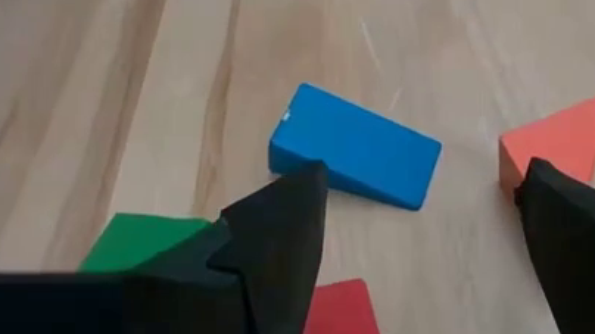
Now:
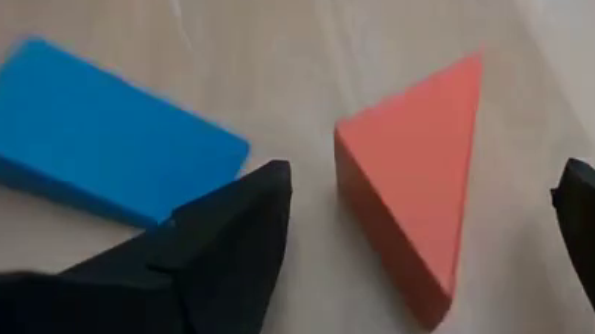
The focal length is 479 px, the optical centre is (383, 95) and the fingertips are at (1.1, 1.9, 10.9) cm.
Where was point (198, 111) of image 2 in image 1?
[401, 122]
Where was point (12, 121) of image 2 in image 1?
[303, 134]
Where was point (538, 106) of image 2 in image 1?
out of view
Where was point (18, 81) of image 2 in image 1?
[303, 110]
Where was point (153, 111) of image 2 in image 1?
[382, 123]
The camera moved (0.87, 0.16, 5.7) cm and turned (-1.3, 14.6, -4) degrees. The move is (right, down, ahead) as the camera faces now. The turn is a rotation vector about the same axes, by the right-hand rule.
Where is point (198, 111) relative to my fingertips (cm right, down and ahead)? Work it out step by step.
Same point in image 1: (401, 122)
Lens distortion: small
Without the rotation = (401, 122) rotated by (1.3, -14.6, 4) degrees = (276, 108)
Parallax in x = 276 - 198 = 78 px
Pixels from centre = 276 - 383 = -107 px
Depth = (focal length · move right - pixels from centre · move ahead) / parallax = (479 · 0.87 - (-107) · 5.7) / 78 = (416.73 - (-609.9)) / 78 = 1026.63 / 78 = 13.2 cm
Right of the camera = (x - centre x) · depth / focal length = (198 - 383) · 13.2 / 479 = -5.1 cm
Down from the camera = (y - centre y) · depth / focal length = (111 - 95) · 13.2 / 479 = 0.4 cm
Offset = (right, down, depth) - fingertips = (-5.1, 0.4, 13.2) - (1.1, 1.9, 10.9) = (-6.2, -1.5, 2.3) cm
Is that point where the fingertips would close? no
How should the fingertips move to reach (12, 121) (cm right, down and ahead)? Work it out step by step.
Same point in image 1: (303, 134)
Lens distortion: small
Without the rotation = (303, 134) rotated by (1.3, -14.6, 4) degrees = (167, 115)
Parallax in x = 167 - 12 = 155 px
Pixels from centre = 167 - 383 = -216 px
Depth = (focal length · move right - pixels from centre · move ahead) / parallax = (479 · 0.87 - (-216) · 5.7) / 155 = (416.73 - (-1231.2)) / 155 = 1647.93 / 155 = 10.6 cm
Right of the camera = (x - centre x) · depth / focal length = (12 - 383) · 10.6 / 479 = -8.2 cm
Down from the camera = (y - centre y) · depth / focal length = (121 - 95) · 10.6 / 479 = 0.6 cm
Offset = (right, down, depth) - fingertips = (-8.2, 0.6, 10.6) - (1.1, 1.9, 10.9) = (-9.3, -1.3, -0.3) cm
Is that point where the fingertips would close? no
